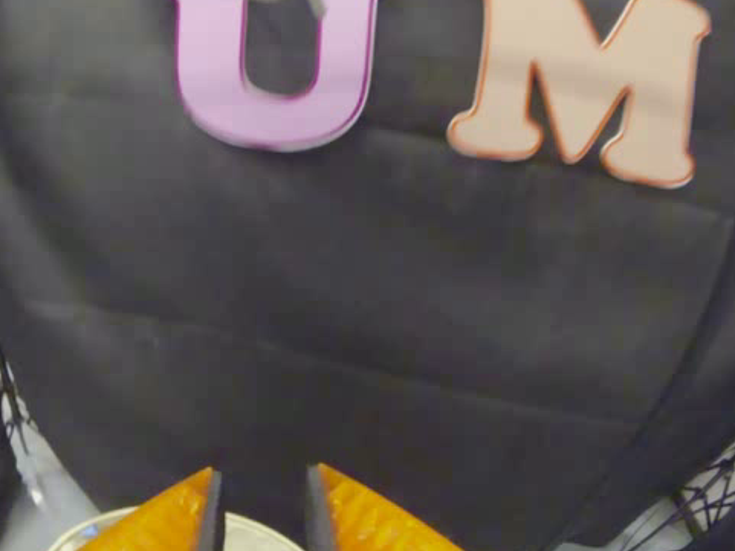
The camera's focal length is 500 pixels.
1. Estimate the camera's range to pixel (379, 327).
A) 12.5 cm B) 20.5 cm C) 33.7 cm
C) 33.7 cm
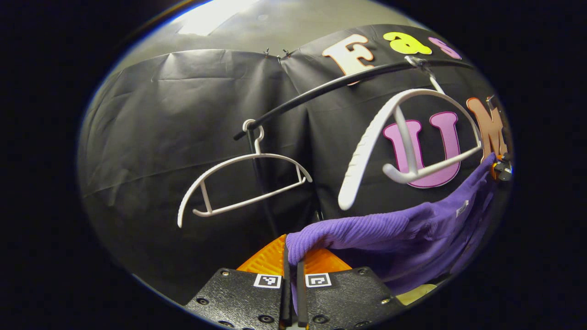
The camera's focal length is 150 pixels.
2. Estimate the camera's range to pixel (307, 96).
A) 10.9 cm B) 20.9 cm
B) 20.9 cm
